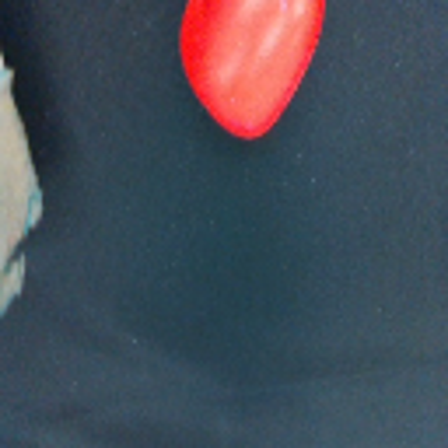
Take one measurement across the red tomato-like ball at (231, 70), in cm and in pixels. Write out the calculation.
True span ≈ 4.4 cm
Edge pixels: (187, 70), (302, 70)
Apparent span = 302 - 187 = 115 px
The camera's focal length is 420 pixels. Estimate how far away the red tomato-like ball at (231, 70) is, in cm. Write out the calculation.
Depth = focal length × true span / apparent span = 420 × 4.4 / 115 = 16.1 cm
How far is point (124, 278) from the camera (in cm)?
23.2
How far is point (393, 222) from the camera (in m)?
0.217
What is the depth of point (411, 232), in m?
0.218
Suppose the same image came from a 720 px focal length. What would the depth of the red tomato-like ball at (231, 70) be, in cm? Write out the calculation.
Depth = focal length × true span / apparent span = 720 × 4.4 / 115 = 27.5 cm
